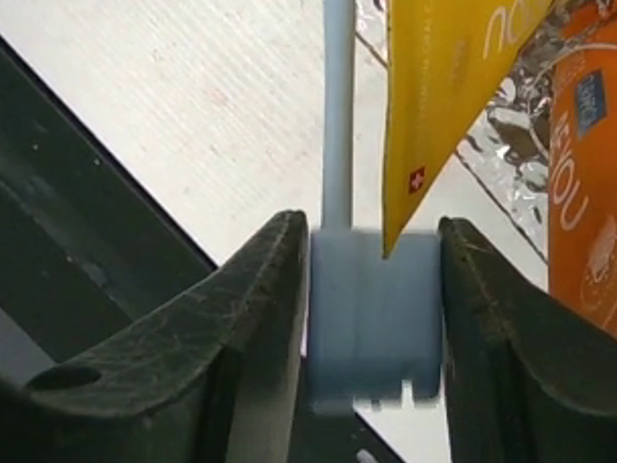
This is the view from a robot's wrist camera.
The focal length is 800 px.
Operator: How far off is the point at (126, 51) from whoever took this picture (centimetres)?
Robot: ~35.3 centimetres
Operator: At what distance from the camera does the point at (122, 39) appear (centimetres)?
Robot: ~35.1 centimetres
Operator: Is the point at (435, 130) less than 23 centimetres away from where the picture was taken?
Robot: Yes
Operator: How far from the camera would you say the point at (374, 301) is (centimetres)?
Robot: ~13.1 centimetres
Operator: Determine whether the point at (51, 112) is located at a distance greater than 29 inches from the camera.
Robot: No
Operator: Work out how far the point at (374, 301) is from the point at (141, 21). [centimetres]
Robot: ~24.9 centimetres
